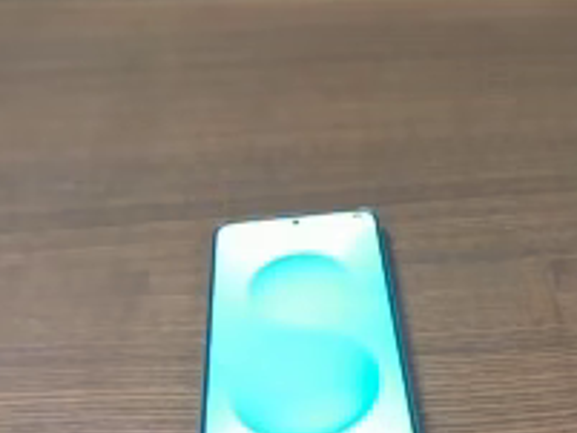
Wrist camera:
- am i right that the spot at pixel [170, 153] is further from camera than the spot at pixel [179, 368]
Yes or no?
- yes
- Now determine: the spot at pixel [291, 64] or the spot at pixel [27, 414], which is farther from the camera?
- the spot at pixel [291, 64]
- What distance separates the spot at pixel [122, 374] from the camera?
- 13.8 inches
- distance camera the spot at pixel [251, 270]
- 14.7 inches
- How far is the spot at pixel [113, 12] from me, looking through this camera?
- 23.8 inches
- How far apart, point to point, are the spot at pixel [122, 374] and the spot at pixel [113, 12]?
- 12.6 inches
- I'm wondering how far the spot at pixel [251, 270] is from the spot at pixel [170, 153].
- 4.5 inches
